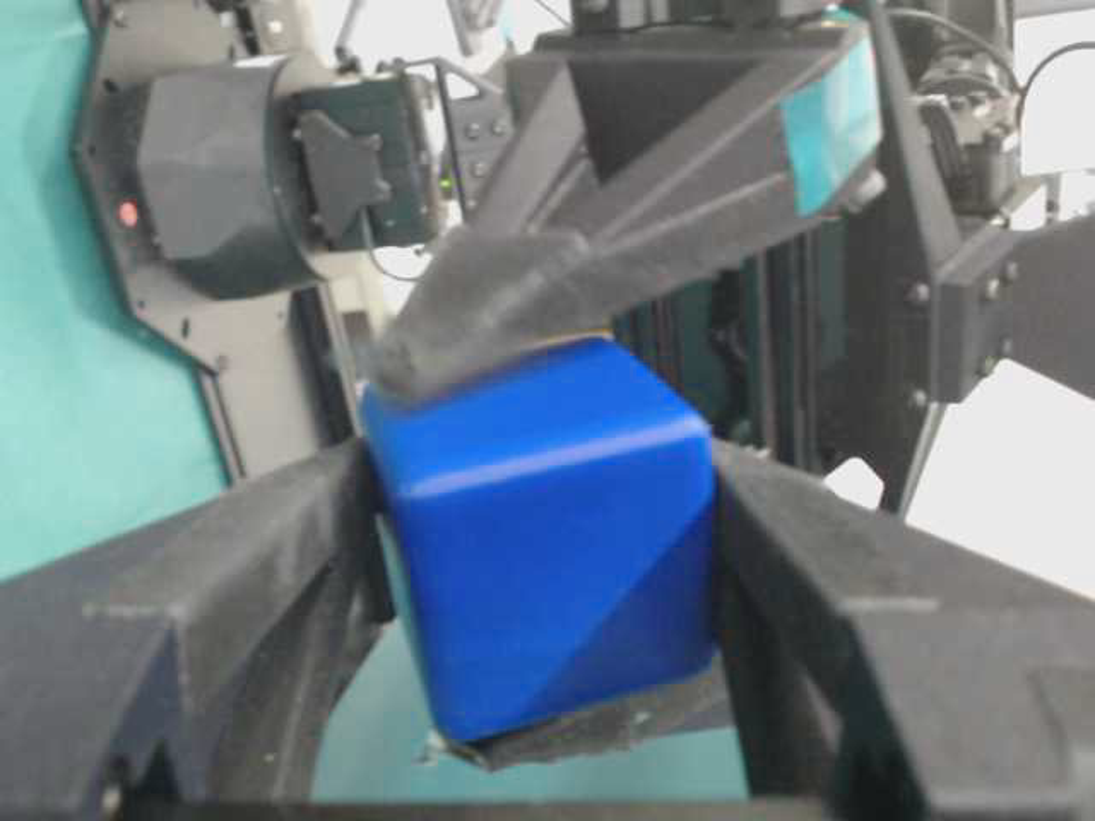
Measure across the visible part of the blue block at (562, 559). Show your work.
Physical size ≈ 4.3 cm
Endpoints: (518, 371), (595, 700)
Apparent size = sqrt((595 - 518)^2 + (700 - 371)^2) = 338 px
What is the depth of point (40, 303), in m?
0.501
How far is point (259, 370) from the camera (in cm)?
66.2
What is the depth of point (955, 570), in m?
0.099
